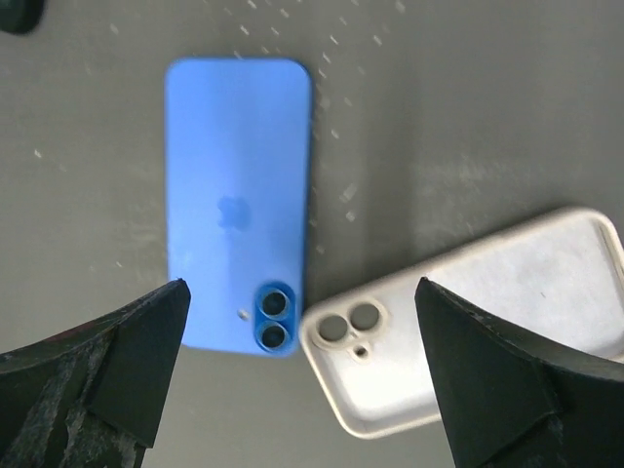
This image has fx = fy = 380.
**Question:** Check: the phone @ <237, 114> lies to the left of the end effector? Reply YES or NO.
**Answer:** YES.

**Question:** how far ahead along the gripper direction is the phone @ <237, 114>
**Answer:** About 3.1 in.

